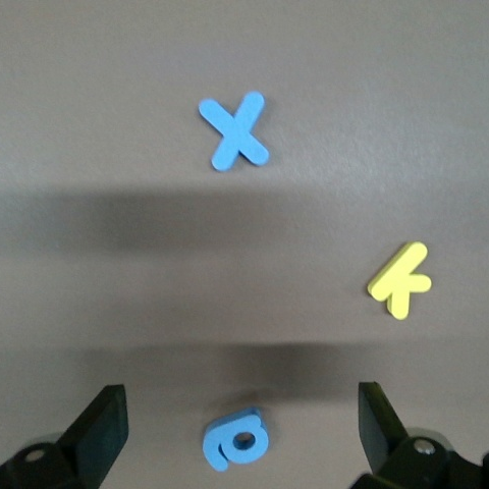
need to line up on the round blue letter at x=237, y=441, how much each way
Left by 0 centimetres and down by 4 centimetres
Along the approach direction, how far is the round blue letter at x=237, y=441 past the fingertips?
3 centimetres
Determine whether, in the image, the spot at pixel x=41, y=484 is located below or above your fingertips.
Below
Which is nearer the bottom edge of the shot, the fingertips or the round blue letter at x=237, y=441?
The round blue letter at x=237, y=441
